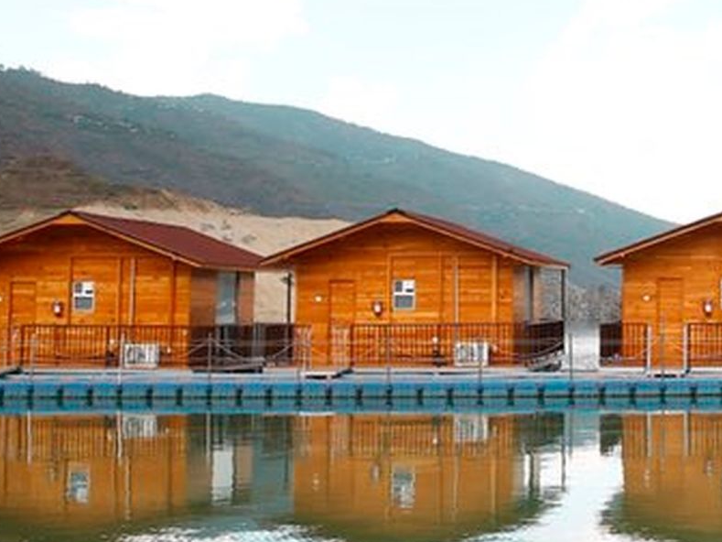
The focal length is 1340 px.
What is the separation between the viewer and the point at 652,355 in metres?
36.1

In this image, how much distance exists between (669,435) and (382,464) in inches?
259

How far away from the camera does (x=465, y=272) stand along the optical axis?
121ft

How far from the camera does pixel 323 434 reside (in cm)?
2740

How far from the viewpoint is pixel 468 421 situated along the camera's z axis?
2945 centimetres

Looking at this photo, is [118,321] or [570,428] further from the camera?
[118,321]

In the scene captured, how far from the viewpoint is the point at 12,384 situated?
3427 centimetres

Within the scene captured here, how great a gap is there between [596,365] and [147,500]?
79.5 feet

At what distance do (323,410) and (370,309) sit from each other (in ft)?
18.6

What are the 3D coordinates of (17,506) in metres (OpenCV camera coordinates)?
(-4.83, 3.33, 19.41)

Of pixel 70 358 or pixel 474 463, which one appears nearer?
pixel 474 463

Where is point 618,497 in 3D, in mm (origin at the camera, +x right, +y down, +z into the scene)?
(3731, 3293, 19249)

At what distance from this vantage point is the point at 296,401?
33.1m

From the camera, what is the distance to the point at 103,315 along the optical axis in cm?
3818

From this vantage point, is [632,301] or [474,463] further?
[632,301]

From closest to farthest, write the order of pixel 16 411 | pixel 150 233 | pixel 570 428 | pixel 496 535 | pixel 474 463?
1. pixel 496 535
2. pixel 474 463
3. pixel 570 428
4. pixel 16 411
5. pixel 150 233

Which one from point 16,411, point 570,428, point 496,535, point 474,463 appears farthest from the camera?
point 16,411

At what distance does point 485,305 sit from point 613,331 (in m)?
3.62

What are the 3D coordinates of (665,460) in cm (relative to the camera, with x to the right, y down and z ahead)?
(523, 326, 2269)

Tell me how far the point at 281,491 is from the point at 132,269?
60.7 ft

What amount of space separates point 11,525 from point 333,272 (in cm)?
2038

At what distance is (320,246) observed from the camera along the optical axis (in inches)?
1471

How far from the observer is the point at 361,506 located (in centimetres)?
1902
